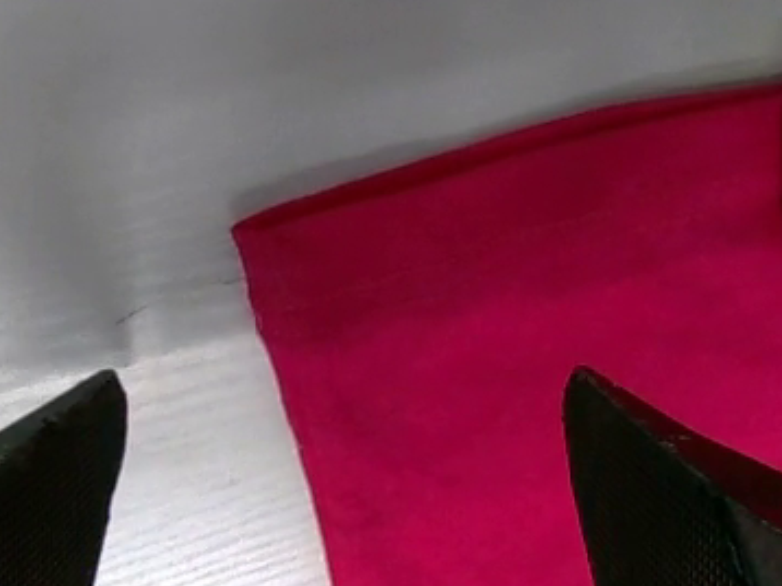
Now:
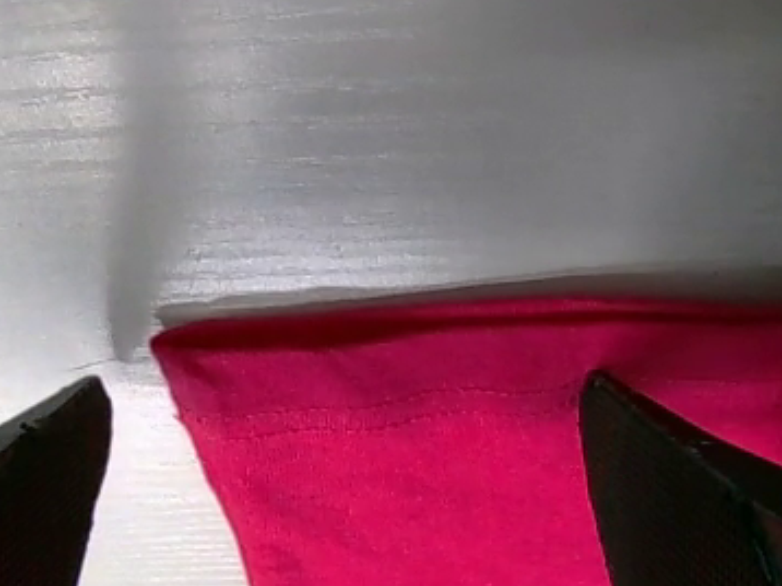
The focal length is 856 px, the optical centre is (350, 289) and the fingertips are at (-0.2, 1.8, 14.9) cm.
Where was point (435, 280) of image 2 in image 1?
[466, 118]
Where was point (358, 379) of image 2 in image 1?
[411, 245]
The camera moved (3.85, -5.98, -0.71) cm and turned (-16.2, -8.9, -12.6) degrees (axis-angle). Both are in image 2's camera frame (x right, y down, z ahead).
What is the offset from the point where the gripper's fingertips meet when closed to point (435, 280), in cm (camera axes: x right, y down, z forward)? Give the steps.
In image 1: (466, 118)
Lens distortion: small
Corrected for the turn = (466, 118) rotated by (16.2, 8.9, 12.6) degrees = (694, -116)
Disparity in y = -116 - 280 = -396 px
Pixels from centre = -116 - 289 = -405 px
Depth = (focal length * move down - pixels from centre * move ahead) / disparity = (856 * (-5.98) - (-405) * (-0.71)) / (-396) = (-5118.88 - 287.55) / (-396) = -5406.43 / (-396) = 13.7 cm
Right of the camera = (x - centre x) * depth / focal length = (435 - 350) * 13.7 / 856 = 1.4 cm
Down from the camera = (y - centre y) * depth / focal length = (280 - 289) * 13.7 / 856 = -0.1 cm
From the fingertips = (right, down, depth) - fingertips = (1.4, -0.1, 13.7) - (-0.2, 1.8, 14.9) = (1.6, -1.9, -1.2) cm
Between the fingers? no
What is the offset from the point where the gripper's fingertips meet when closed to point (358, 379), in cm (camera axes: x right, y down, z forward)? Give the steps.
In image 1: (411, 245)
Lens distortion: small
Corrected for the turn = (411, 245) rotated by (16.2, 8.9, 12.6) degrees = (591, 21)
Disparity in y = 21 - 379 = -358 px
Pixels from centre = 21 - 289 = -268 px
Depth = (focal length * move down - pixels from centre * move ahead) / disparity = (856 * (-5.98) - (-268) * (-0.71)) / (-358) = (-5118.88 - 190.28) / (-358) = -5309.16 / (-358) = 14.8 cm
Right of the camera = (x - centre x) * depth / focal length = (358 - 350) * 14.8 / 856 = 0.1 cm
Down from the camera = (y - centre y) * depth / focal length = (379 - 289) * 14.8 / 856 = 1.6 cm
From the fingertips = (right, down, depth) - fingertips = (0.1, 1.6, 14.8) - (-0.2, 1.8, 14.9) = (0.3, -0.2, -0.1) cm
Between the fingers? yes
